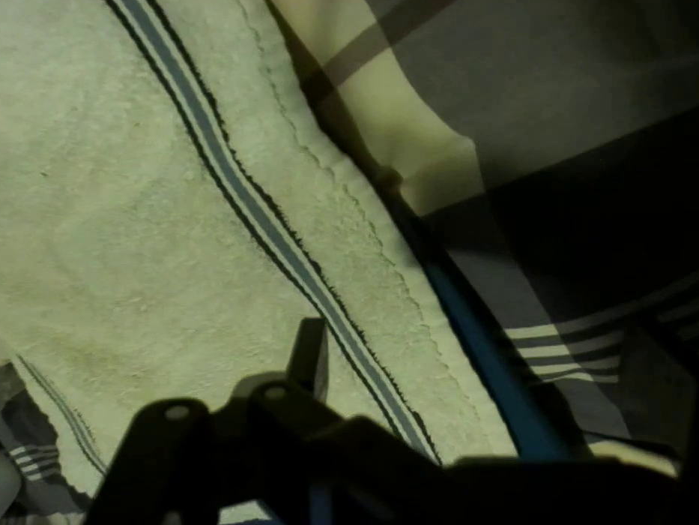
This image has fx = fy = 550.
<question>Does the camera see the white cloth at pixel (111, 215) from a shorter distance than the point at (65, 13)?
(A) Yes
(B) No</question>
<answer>(B) No</answer>
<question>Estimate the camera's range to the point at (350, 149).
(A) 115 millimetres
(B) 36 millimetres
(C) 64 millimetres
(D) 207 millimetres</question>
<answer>(D) 207 millimetres</answer>
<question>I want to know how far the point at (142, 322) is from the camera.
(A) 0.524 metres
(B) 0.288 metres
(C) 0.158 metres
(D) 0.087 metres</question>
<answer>(B) 0.288 metres</answer>
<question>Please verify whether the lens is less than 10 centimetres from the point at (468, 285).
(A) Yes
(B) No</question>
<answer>(B) No</answer>
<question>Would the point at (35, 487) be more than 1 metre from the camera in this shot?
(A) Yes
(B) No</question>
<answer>(B) No</answer>
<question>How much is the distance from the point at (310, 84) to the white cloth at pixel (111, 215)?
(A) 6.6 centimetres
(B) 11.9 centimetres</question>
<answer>(B) 11.9 centimetres</answer>
